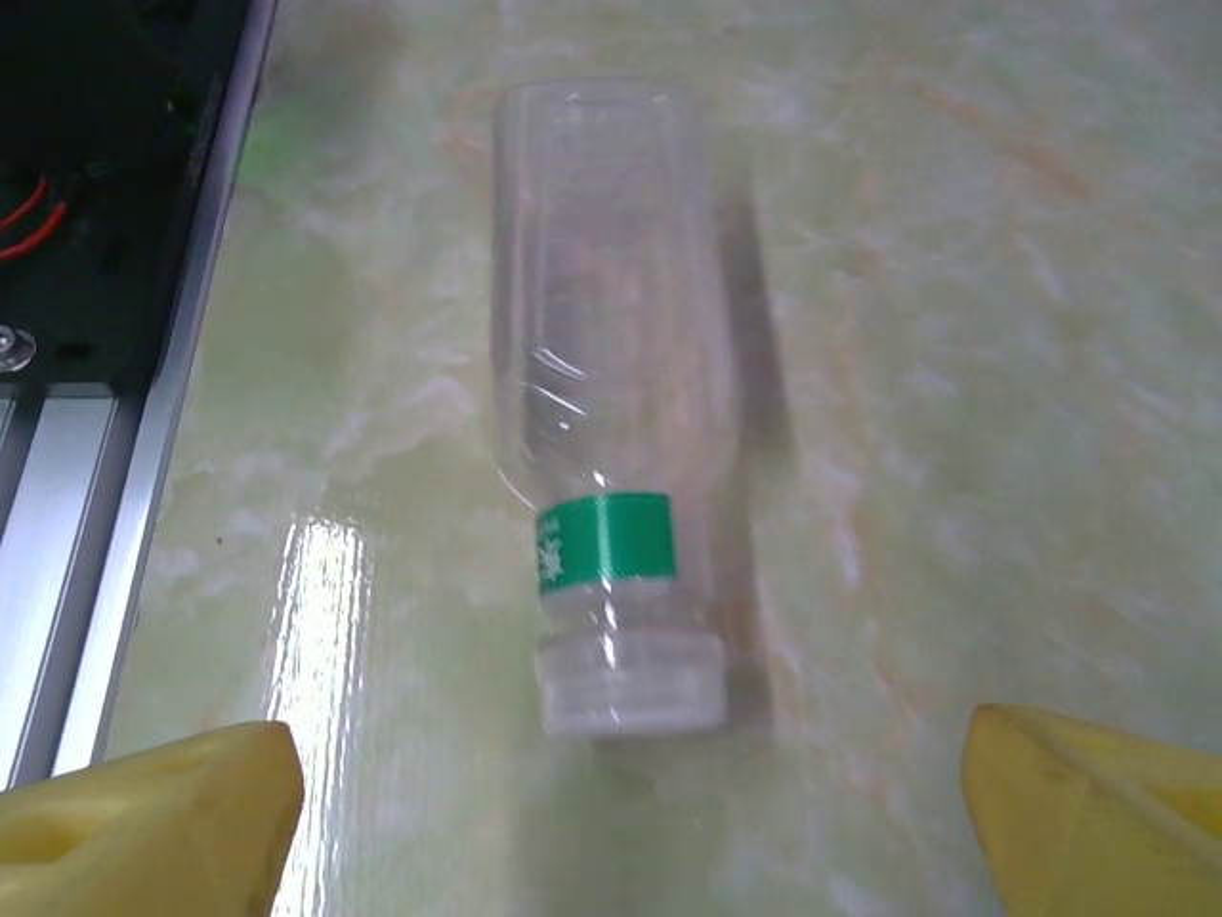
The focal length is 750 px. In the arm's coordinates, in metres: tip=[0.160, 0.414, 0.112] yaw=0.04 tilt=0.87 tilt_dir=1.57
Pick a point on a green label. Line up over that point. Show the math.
Green label: pixel (608, 541)
Spot straight below the gripper: (613, 780)
Offset right in the picture ~ -0.002 m
Offset up in the picture ~ 0.043 m
Picture right, in the arm's axes = (cos(yaw), sin(yaw)) = (cos(0.04), sin(0.04)) = (0.999, 0.040)
Picture up, in the arm's axes = (-sin(yaw), cos(yaw)) = (-0.040, 0.999)
Move = offset right * picture right + offset up * picture up = -0.002 * (0.999, 0.040) + 0.043 * (-0.040, 0.999) = (-0.004, 0.043) m
New position = tip + move = (0.160, 0.414) + (-0.004, 0.043) = (0.156, 0.457) m
Distance to move = sqrt((-0.004)**2 + 0.043**2) = 0.043 m
Lined up before the move (within 0.02 m)? 0.043 >= 0.02, so no
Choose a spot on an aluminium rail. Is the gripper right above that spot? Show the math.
Aluminium rail: pixel (96, 480)
Spot straight below the gripper: (613, 780)
Offset right in the picture ~ -0.146 m
Offset up in the picture ~ 0.079 m
Picture right, in the arm's axes = (cos(yaw), sin(yaw)) = (cos(0.04), sin(0.04)) = (0.999, 0.040)
Picture up, in the arm's axes = (-sin(yaw), cos(yaw)) = (-0.040, 0.999)
Move = offset right * picture right + offset up * picture up = -0.146 * (0.999, 0.040) + 0.079 * (-0.040, 0.999) = (-0.149, 0.073) m
New position = tip + move = (0.160, 0.414) + (-0.149, 0.073) = (0.011, 0.487) m
Distance to move = sqrt((-0.149)**2 + 0.073**2) = 0.166 m
Lined up (within 0.02 m)? 0.166 >= 0.02, so no
